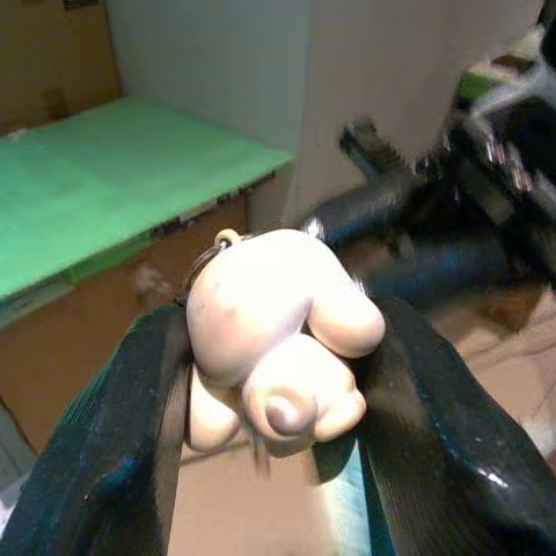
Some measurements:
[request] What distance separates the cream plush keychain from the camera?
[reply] Maybe 8.1 cm.
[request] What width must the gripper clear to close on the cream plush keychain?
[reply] 3.3 cm wide.
